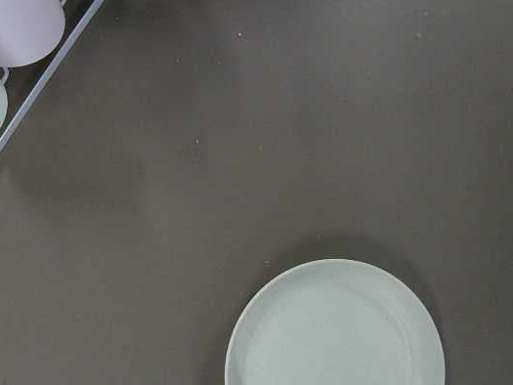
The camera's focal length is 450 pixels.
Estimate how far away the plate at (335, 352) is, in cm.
41.0
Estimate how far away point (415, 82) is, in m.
0.445
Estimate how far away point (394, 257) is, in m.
0.435
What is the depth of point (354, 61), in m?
0.439
